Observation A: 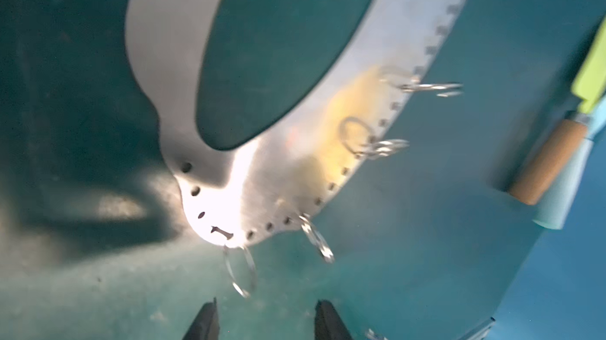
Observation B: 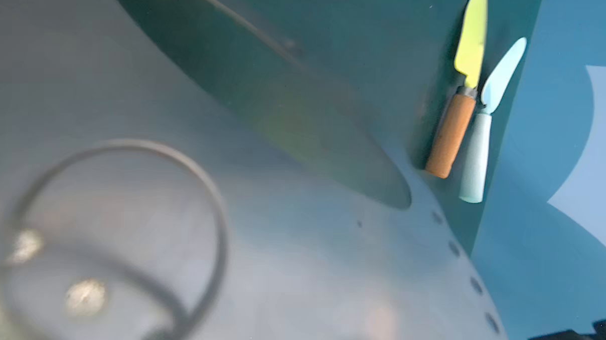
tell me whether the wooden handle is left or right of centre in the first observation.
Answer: right
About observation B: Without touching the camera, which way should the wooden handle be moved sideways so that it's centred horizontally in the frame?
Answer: left
